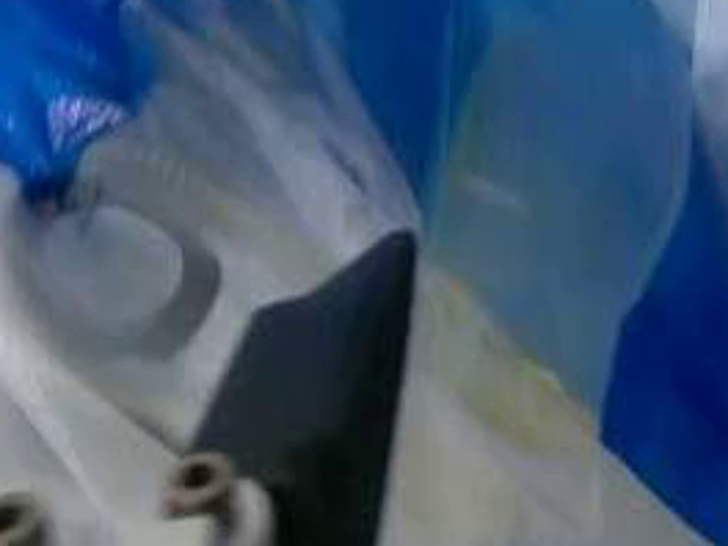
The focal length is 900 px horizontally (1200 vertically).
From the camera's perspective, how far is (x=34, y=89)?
0.583 ft

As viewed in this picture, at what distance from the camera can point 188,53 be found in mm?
183

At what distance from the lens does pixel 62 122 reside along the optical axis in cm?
17.9

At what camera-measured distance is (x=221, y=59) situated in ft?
0.598

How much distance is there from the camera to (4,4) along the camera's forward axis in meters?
0.176

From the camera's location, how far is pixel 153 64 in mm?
182
